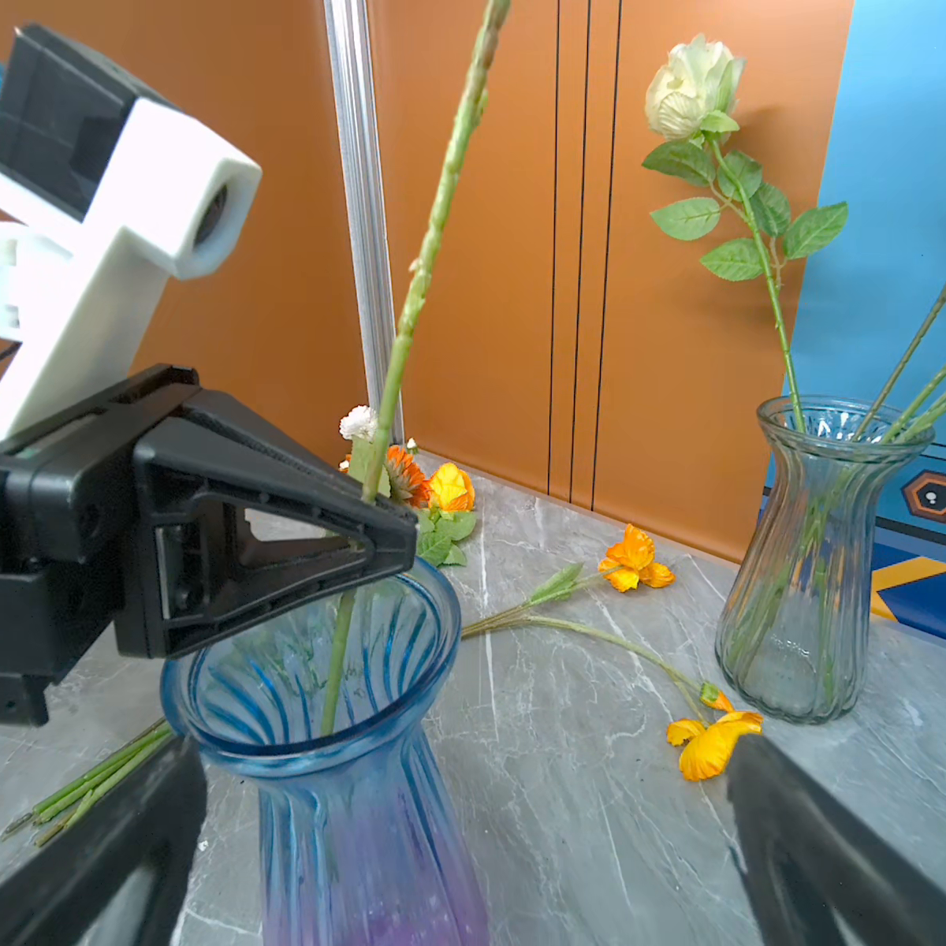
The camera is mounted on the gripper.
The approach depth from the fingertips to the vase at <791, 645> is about 236mm.
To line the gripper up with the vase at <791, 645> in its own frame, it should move 240mm to the right and 203mm down.
